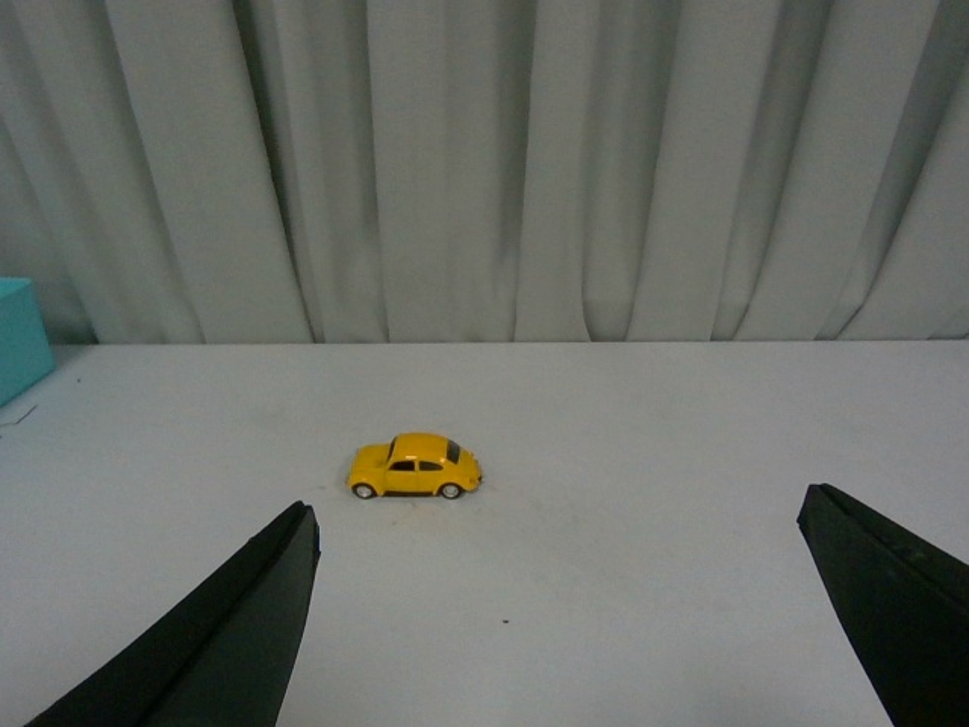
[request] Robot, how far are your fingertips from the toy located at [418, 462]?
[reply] The gap between the jaw tips and the toy located at [418, 462] is about 354 millimetres.
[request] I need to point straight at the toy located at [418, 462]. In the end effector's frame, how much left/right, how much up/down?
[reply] The sideways and vertical offset from the gripper's axis to the toy located at [418, 462] is 58 millimetres left and 213 millimetres down.
